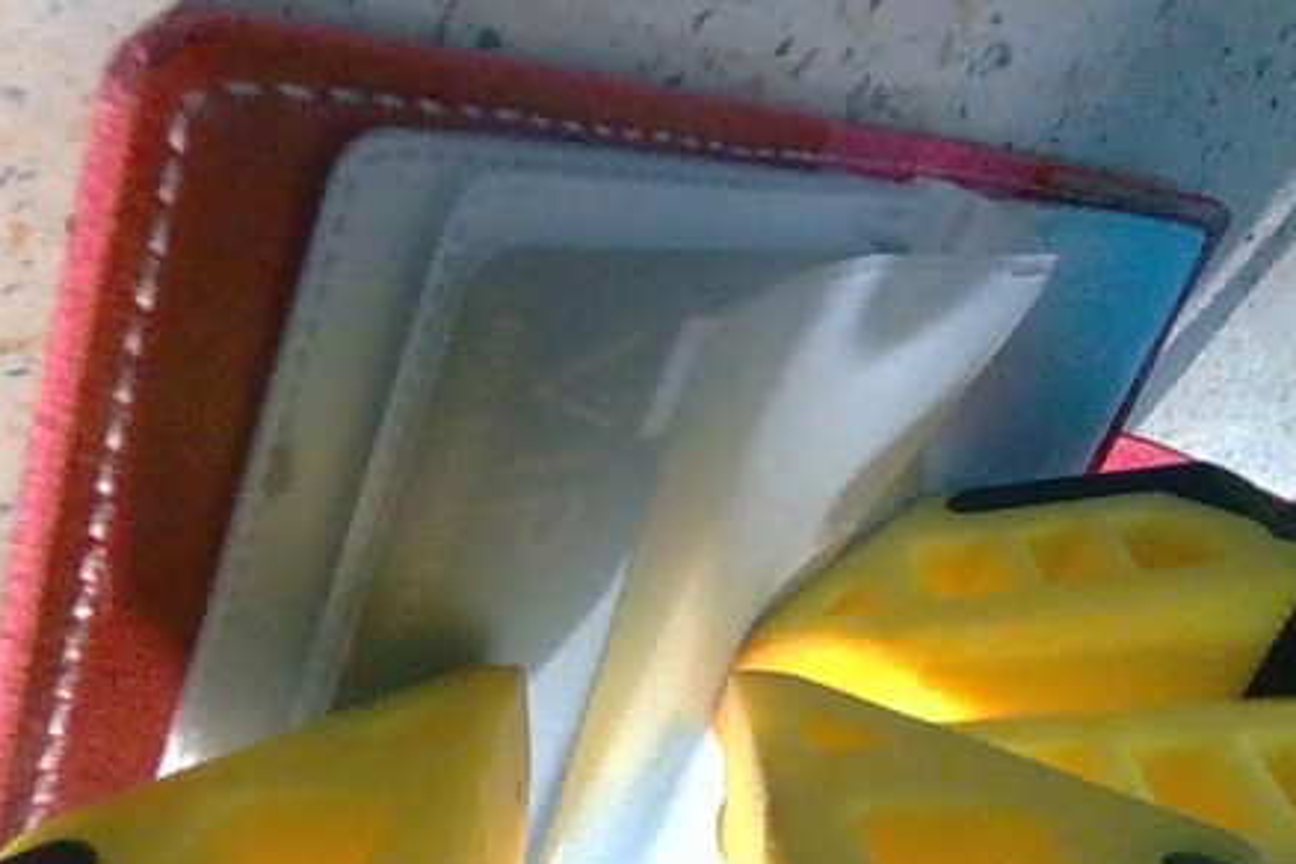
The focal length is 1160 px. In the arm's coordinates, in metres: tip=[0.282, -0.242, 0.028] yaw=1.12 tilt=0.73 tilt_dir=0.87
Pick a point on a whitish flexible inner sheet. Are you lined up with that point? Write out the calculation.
Whitish flexible inner sheet: pixel (800, 397)
Going straight down, the gripper lands at: (547, 649)
Gap right in the picture ≈ 0.031 m
Gap up in the picture ≈ 0.012 m
Picture right, in the arm's axes = (cos(yaw), sin(yaw)) = (cos(1.12), sin(1.12)) = (0.436, 0.900)
Picture up, in the arm's axes = (-sin(yaw), cos(yaw)) = (-0.900, 0.436)
Move = gap right · picture right + gap up · picture up = 0.031 · (0.436, 0.900) + 0.012 · (-0.900, 0.436) = (0.003, 0.033) m
Target = tip + move = (0.282, -0.242) + (0.003, 0.033) = (0.285, -0.209) m
Length of the move = √(0.003² + 0.033²) = 0.033 m
Lined up (within 0.02 m)? 0.033 ≥ 0.02, so no
